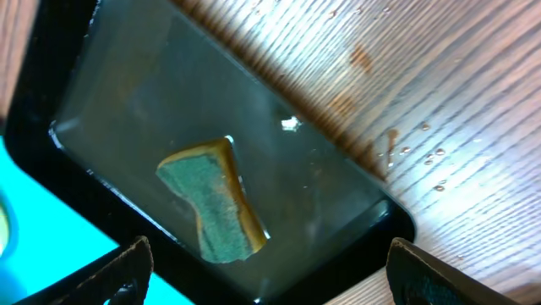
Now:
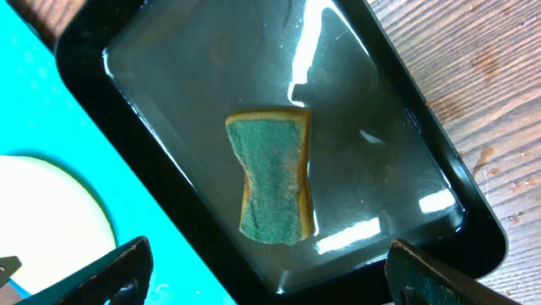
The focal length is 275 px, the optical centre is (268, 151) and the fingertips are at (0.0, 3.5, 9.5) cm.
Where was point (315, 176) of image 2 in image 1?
[254, 192]
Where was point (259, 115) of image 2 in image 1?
[181, 155]
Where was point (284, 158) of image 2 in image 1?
[213, 185]
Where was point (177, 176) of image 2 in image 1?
[142, 222]
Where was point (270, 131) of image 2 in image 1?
[192, 167]
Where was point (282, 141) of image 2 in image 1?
[205, 172]
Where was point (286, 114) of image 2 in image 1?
[203, 148]
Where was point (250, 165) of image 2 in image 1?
[190, 198]
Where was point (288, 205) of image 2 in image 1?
[233, 225]
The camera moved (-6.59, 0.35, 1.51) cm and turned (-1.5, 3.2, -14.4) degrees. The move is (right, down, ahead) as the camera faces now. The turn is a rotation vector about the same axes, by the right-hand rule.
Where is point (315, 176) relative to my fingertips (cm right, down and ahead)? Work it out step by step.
Same point in image 1: (254, 192)
Lens distortion: small
Without the rotation = (254, 192) rotated by (1.5, -3.2, 14.4) degrees = (230, 178)
Parallax in x = 230 - 315 = -85 px
Pixels from centre = 230 - 268 = -38 px
Depth = (focal length · move right - pixels from centre · move ahead) / parallax = (275 · (-6.59) - (-38) · 1.51) / (-85) = (-1812.25 - (-57.38)) / (-85) = -1754.87 / (-85) = 20.6 cm
Right of the camera = (x - centre x) · depth / focal length = (315 - 268) · 20.6 / 275 = 3.5 cm
Down from the camera = (y - centre y) · depth / focal length = (176 - 151) · 20.6 / 275 = 1.9 cm
Offset = (right, down, depth) - fingertips = (3.5, 1.9, 20.6) - (0.0, 3.5, 9.5) = (3.5, -1.6, 11.1) cm
Between the fingers? no
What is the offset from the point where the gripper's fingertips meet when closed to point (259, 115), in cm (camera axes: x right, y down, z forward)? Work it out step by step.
Same point in image 1: (181, 155)
Lens distortion: small
Without the rotation = (181, 155) rotated by (1.5, -3.2, 14.4) degrees = (167, 124)
Parallax in x = 167 - 259 = -92 px
Pixels from centre = 167 - 268 = -101 px
Depth = (focal length · move right - pixels from centre · move ahead) / parallax = (275 · (-6.59) - (-101) · 1.51) / (-92) = (-1812.25 - (-152.51)) / (-92) = -1659.74 / (-92) = 18.0 cm
Right of the camera = (x - centre x) · depth / focal length = (259 - 268) · 18.0 / 275 = -0.6 cm
Down from the camera = (y - centre y) · depth / focal length = (115 - 151) · 18.0 / 275 = -2.4 cm
Offset = (right, down, depth) - fingertips = (-0.6, -2.4, 18.0) - (0.0, 3.5, 9.5) = (-0.6, -5.9, 8.5) cm
Between the fingers? no
